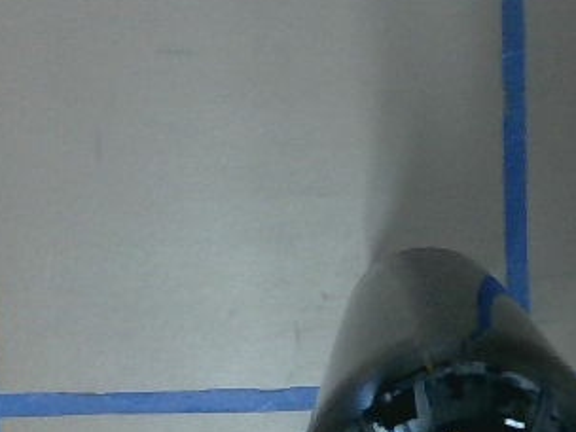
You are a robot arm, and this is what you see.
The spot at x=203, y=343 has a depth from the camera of 40.1 cm.
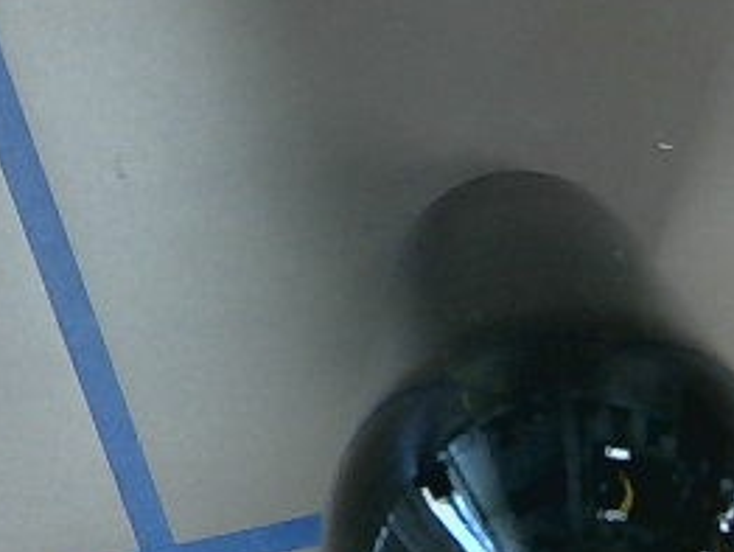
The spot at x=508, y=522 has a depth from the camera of 17.5 cm.
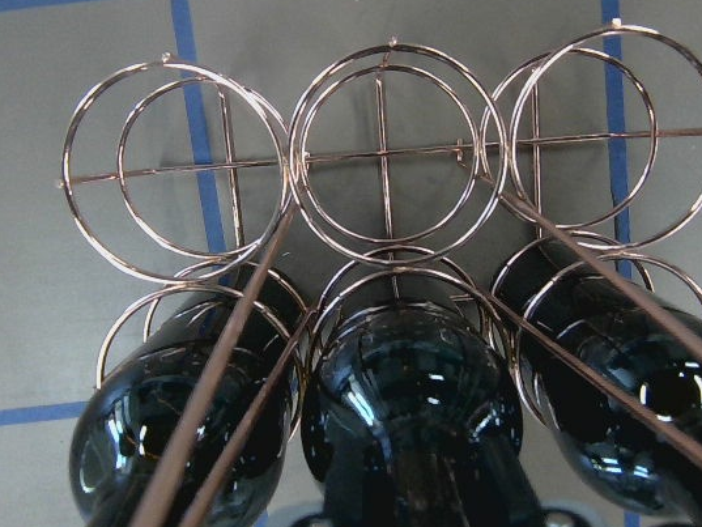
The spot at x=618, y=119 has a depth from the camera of 33.6 cm.
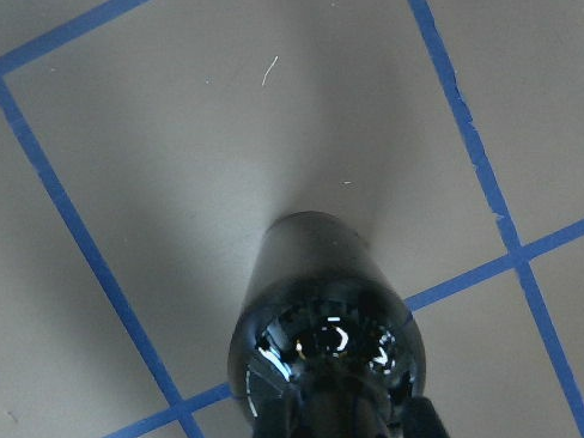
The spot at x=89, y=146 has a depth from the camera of 33.3 cm.
